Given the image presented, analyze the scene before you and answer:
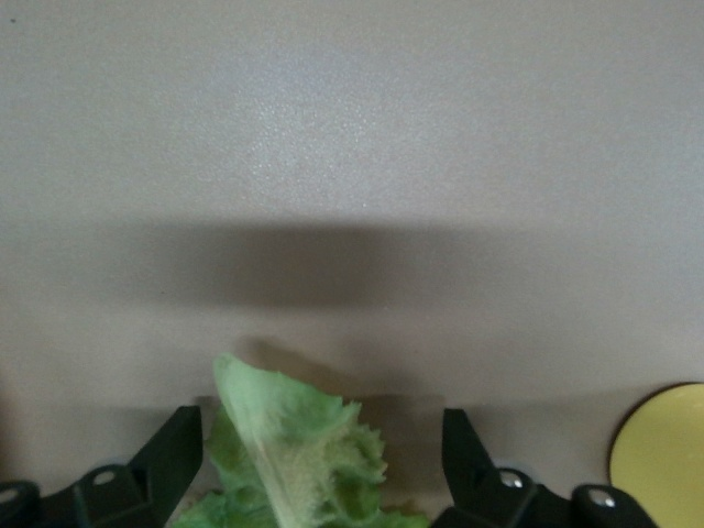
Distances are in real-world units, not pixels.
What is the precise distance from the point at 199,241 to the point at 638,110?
159 mm

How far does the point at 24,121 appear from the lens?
0.457 ft

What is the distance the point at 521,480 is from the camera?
10.3cm

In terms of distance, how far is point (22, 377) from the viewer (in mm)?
151

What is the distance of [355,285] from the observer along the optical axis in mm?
151

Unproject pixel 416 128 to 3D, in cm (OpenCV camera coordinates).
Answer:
(2.1, -4.7, 14.5)

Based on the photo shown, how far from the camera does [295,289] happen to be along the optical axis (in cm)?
15.1

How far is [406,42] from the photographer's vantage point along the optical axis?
141 millimetres

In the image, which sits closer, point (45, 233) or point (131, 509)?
point (131, 509)

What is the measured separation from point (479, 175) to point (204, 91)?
9.7 centimetres

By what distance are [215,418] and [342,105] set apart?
0.121 metres

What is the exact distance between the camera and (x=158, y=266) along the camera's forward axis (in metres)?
0.148

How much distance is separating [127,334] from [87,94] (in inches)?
3.24

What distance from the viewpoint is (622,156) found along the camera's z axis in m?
0.149

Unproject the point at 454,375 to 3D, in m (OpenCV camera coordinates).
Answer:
(0.037, 0.041, 0.158)

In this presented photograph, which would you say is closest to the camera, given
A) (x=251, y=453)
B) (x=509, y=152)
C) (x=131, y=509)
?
(x=131, y=509)

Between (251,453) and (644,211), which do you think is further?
(644,211)
